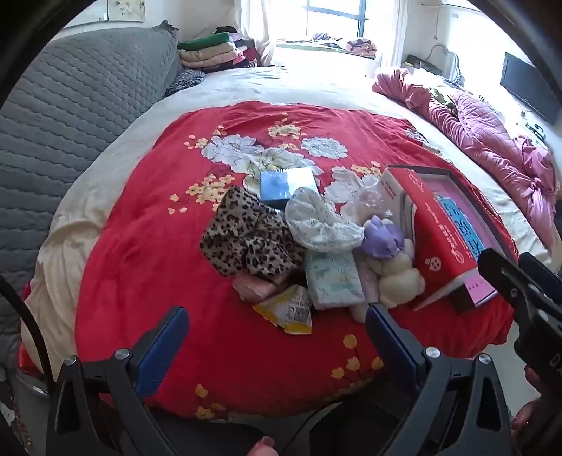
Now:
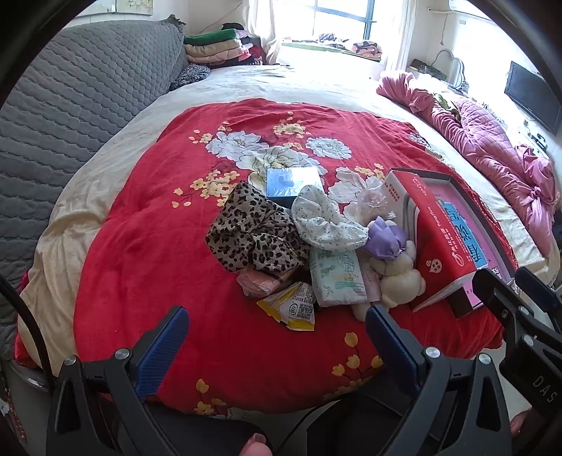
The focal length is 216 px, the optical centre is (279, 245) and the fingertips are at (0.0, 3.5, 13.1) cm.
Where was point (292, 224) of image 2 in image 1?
[285, 227]
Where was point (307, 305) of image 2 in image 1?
[303, 308]
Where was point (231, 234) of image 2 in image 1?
[224, 239]
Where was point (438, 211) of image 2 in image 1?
[436, 207]
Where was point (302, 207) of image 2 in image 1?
[295, 210]
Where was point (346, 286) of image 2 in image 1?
[342, 287]
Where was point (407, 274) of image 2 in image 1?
[405, 273]
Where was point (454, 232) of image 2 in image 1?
[453, 228]
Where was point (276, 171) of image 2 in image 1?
[270, 173]
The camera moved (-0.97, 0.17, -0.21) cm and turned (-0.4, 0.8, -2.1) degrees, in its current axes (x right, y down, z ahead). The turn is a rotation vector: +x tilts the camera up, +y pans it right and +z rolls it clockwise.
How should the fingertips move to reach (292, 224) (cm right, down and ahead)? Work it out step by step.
In image 1: (285, 227)
Lens distortion: small
Corrected for the turn = (285, 227) rotated by (0.4, -0.8, 2.1) degrees = (283, 226)
Disparity in x = 283 - 292 = -9 px, too small to triangulate
Depth ≈ 22.6 cm
Right of the camera = (x - centre x) · depth / focal length = (292 - 279) · 22.6 / 216 = 1.4 cm
Down from the camera = (y - centre y) · depth / focal length = (224 - 245) · 22.6 / 216 = -2.2 cm
From the fingertips = (right, down, depth) - fingertips = (1.4, -2.2, 22.6) - (0.0, 3.5, 13.1) = (1.4, -5.7, 9.5) cm
If I closed now, would that point be between the fingertips? no
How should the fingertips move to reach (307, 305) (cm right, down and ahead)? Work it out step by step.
In image 1: (303, 308)
Lens distortion: small
Corrected for the turn = (303, 308) rotated by (0.4, -0.8, 2.1) degrees = (298, 307)
Disparity in x = 298 - 307 = -9 px, too small to triangulate
Depth ≈ 21.4 cm
Right of the camera ≈ 2.9 cm
Down from the camera ≈ 6.1 cm
From the fingertips = (right, down, depth) - fingertips = (2.9, 6.1, 21.4) - (0.0, 3.5, 13.1) = (2.9, 2.6, 8.3) cm
If I closed now, would that point be between the fingertips? no
